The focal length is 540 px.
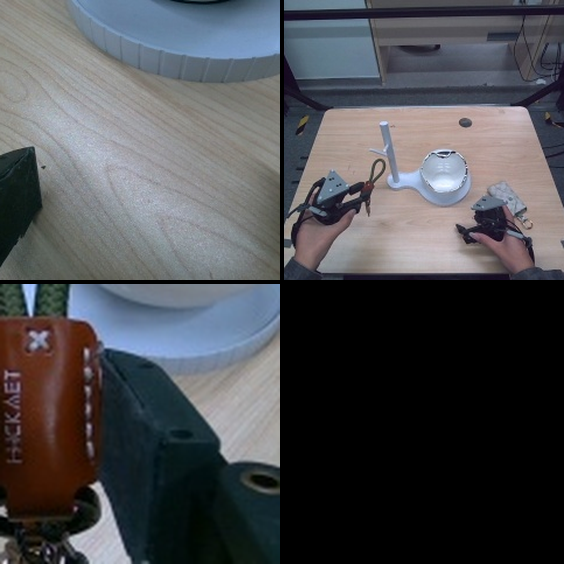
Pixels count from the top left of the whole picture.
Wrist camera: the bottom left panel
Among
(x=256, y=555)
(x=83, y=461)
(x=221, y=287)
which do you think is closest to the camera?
(x=256, y=555)

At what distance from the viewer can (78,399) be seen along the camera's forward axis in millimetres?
92

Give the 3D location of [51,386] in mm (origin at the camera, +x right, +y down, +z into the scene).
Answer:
(-15, -6, 89)

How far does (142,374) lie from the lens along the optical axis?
92 millimetres

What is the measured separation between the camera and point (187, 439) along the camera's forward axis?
0.08 m

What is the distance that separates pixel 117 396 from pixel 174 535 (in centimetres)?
2.3

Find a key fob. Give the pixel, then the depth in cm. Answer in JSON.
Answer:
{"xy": [35, 416], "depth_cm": 8.8}

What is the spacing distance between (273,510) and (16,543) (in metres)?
0.04

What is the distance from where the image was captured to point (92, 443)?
94mm

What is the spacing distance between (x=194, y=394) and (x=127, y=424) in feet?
0.73

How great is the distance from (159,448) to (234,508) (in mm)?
12

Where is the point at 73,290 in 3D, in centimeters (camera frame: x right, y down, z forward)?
(-3.9, -7.9, 31.8)

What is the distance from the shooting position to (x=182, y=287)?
0.895 ft

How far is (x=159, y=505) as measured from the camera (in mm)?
82

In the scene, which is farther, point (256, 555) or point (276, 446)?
point (276, 446)

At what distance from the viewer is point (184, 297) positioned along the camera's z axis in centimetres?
28.0

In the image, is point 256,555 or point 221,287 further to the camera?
point 221,287

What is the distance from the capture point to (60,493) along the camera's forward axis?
0.09 m
